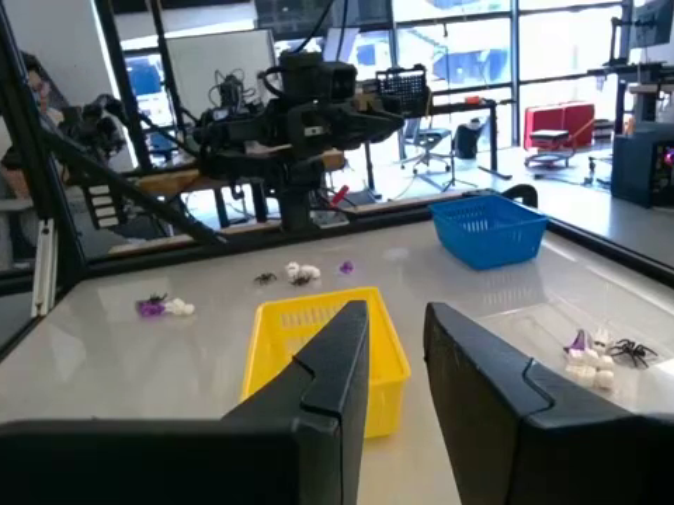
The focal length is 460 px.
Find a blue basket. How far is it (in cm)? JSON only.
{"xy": [489, 230], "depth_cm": 55.3}
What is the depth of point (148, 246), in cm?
79.7
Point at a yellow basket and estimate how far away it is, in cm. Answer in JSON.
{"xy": [289, 320], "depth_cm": 42.4}
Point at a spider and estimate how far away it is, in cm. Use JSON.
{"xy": [626, 348], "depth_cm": 38.1}
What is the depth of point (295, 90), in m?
0.607
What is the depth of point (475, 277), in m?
0.552
